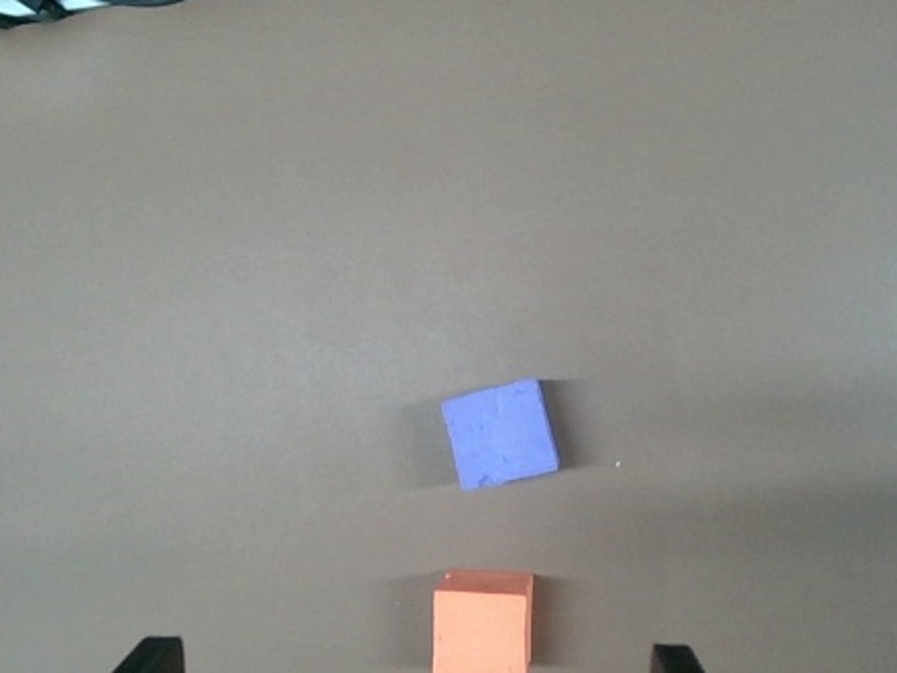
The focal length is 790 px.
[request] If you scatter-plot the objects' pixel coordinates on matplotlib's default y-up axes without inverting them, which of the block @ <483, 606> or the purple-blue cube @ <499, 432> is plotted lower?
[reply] the purple-blue cube
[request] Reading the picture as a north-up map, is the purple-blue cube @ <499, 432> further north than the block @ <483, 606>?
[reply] yes
